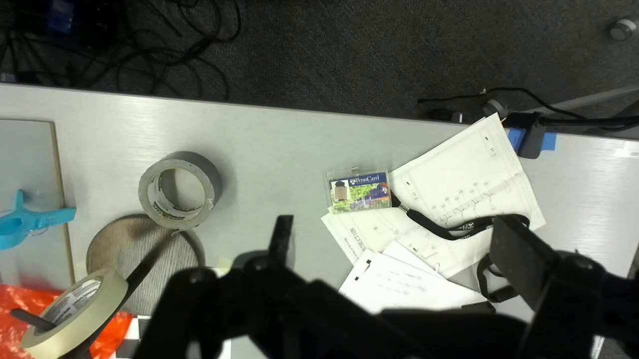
How do the spot at pixel 515,89 and the white-grey table near 279,164 compare, which is closer to the camera? the white-grey table near 279,164
Work out how far the spot at pixel 67,305 is from the white-grey table near 279,164. Give it in centimeters. 32.4 centimetres
Could you work out the distance between the spot at pixel 21,94 and the spot at pixel 319,199 in centimeters? 44.2 centimetres
